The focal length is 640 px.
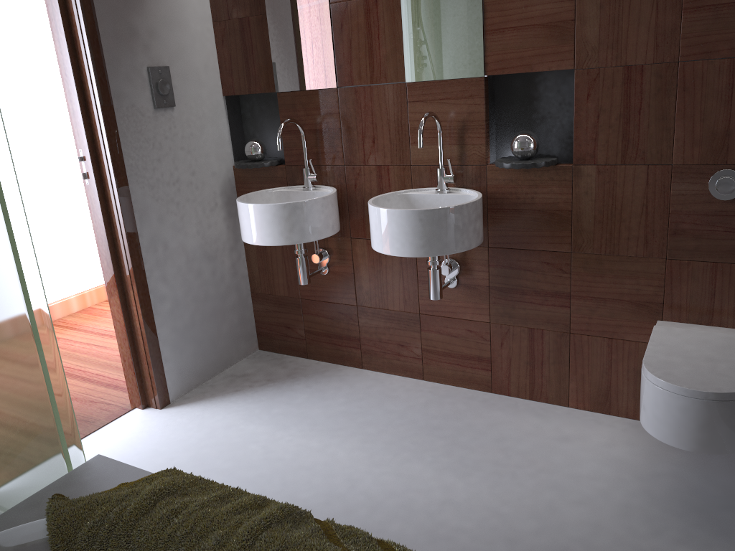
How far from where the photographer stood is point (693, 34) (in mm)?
1926

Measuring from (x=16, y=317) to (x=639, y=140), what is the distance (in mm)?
1883

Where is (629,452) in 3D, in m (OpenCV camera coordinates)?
(0.90, 0.61, 2.19)

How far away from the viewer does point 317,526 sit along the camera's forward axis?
4.02 feet

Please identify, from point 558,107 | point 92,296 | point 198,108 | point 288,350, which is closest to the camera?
point 558,107

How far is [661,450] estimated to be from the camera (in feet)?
7.17

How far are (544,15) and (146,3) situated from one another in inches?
60.3

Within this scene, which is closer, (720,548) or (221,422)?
(720,548)

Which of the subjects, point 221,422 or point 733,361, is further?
point 221,422

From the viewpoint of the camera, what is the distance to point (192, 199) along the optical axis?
2819mm

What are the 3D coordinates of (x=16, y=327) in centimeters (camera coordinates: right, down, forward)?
(-78, 12, 141)

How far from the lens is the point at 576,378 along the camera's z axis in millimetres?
2452

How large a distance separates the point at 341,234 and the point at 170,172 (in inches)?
30.4

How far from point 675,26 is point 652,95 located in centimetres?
21

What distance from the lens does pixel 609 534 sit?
182cm

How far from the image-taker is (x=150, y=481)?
1427 mm

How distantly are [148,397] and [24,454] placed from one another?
1342 mm

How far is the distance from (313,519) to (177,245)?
5.85ft

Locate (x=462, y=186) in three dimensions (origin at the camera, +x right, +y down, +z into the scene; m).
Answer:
(0.37, -0.34, 2.45)

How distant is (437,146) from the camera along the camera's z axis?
8.06 feet

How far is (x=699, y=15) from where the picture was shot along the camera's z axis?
6.24 feet

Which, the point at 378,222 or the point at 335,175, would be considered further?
the point at 335,175

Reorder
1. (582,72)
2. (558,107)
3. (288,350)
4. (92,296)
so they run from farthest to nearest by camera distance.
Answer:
(92,296) → (288,350) → (558,107) → (582,72)
